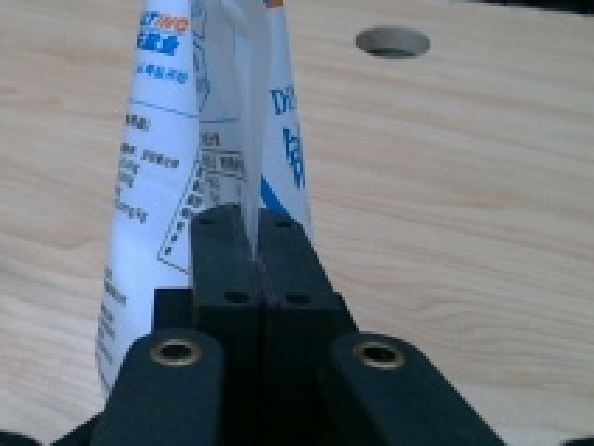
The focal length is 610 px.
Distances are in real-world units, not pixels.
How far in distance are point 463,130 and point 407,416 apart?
0.306 metres

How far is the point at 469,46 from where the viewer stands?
42.8 centimetres

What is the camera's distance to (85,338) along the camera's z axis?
233mm

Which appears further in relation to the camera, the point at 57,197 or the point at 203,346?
the point at 57,197

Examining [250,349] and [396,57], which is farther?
[396,57]

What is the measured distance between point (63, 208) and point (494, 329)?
201 millimetres

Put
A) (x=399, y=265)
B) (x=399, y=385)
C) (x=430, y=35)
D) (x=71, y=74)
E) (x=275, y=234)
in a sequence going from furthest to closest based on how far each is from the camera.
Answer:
(x=430, y=35)
(x=71, y=74)
(x=399, y=265)
(x=275, y=234)
(x=399, y=385)

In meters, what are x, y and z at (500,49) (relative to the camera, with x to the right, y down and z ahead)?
(0.128, -0.112, 0.423)

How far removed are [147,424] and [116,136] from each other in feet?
0.991

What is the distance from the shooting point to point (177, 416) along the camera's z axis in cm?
6.1

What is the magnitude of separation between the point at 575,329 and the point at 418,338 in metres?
0.059

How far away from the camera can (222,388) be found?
0.221ft

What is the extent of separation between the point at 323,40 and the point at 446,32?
0.274 feet

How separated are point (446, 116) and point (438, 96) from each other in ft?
0.073

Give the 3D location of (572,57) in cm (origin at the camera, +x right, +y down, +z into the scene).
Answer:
(16.8, -10.3, 41.5)

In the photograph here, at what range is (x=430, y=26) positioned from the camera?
449 millimetres

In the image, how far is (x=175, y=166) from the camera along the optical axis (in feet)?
0.456

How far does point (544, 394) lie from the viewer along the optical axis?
0.230m

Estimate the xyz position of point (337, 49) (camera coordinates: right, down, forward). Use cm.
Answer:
(2.5, -11.7, 42.2)

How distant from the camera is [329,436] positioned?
0.078 metres

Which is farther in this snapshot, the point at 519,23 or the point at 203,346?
the point at 519,23

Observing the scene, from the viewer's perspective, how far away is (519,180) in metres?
0.320

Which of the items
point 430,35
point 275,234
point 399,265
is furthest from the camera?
point 430,35
